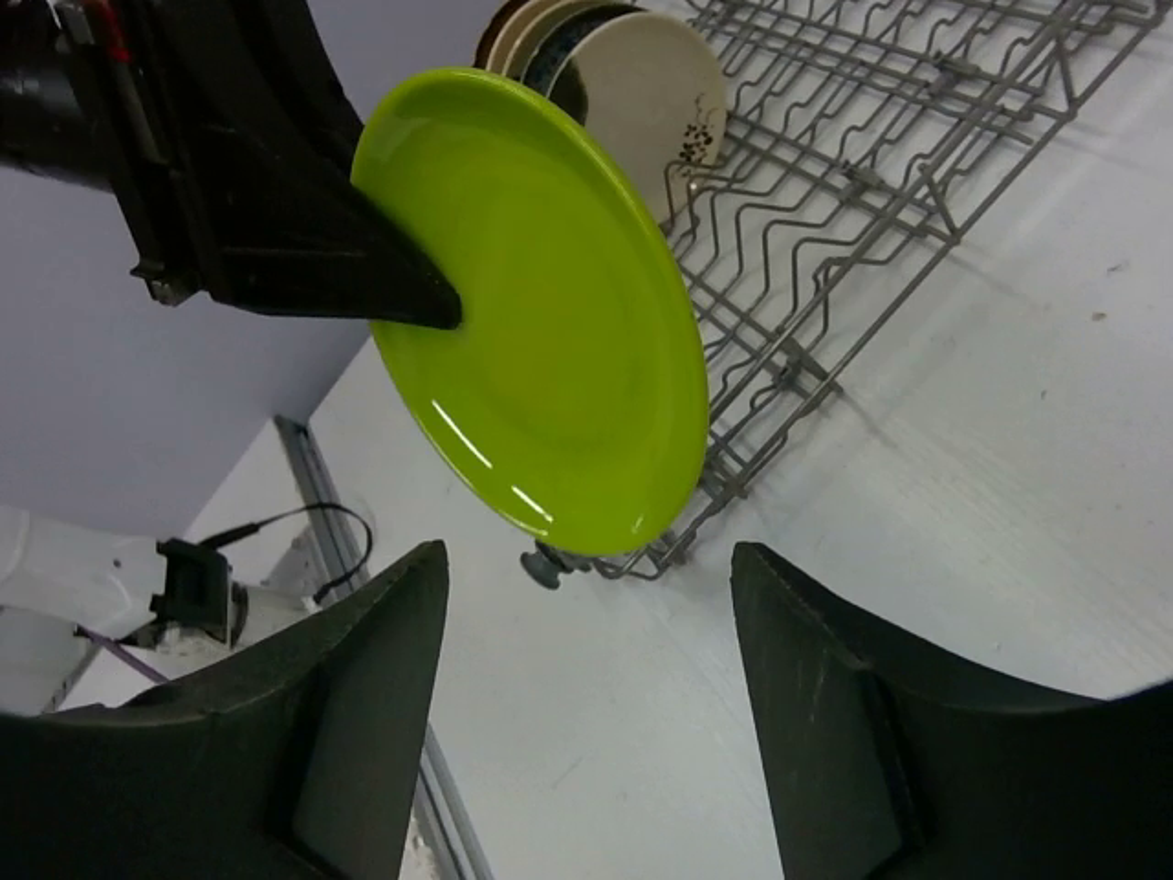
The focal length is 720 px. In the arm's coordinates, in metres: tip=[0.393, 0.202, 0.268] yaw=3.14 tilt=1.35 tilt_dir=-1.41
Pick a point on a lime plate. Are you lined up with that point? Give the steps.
Lime plate: pixel (563, 402)
Going straight down, the gripper lands at: (926, 689)
Error right in the image ≈ -0.043 m
Error up in the image ≈ 0.072 m
Image right, in the arm's axes = (cos(yaw), sin(yaw)) = (cos(3.14), sin(3.14)) = (-1.000, 0.002)
Image up, in the arm's axes = (-sin(yaw), cos(yaw)) = (-0.002, -1.000)
Move = error right · image right + error up · image up = -0.043 · (-1.000, 0.002) + 0.072 · (-0.002, -1.000) = (0.043, -0.072) m
New position = tip + move = (0.393, 0.202) + (0.043, -0.072) = (0.436, 0.130) m
Distance to move = √(0.043² + (-0.072)²) = 0.084 m
Lined up (within 0.02 m)? 0.084 ≥ 0.02, so no
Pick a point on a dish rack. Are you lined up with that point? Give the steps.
Dish rack: pixel (886, 118)
Going straight down, the gripper lands at: (926, 689)
Error right in the image ≈ 0.050 m (measured in the arm's xy plane; from this camera angle, the point appears left of the landing spot)
Error up in the image ≈ 0.352 m
Image right, in the arm's axes = (cos(yaw), sin(yaw)) = (cos(3.14), sin(3.14)) = (-1.000, 0.002)
Image up, in the arm's axes = (-sin(yaw), cos(yaw)) = (-0.002, -1.000)
Move = error right · image right + error up · image up = 0.050 · (-1.000, 0.002) + 0.352 · (-0.002, -1.000) = (-0.051, -0.352) m
New position = tip + move = (0.393, 0.202) + (-0.051, -0.352) = (0.342, -0.150) m
Distance to move = √((-0.051)² + (-0.352)²) = 0.356 m
Lined up (within 0.02 m)? 0.356 ≥ 0.02, so no
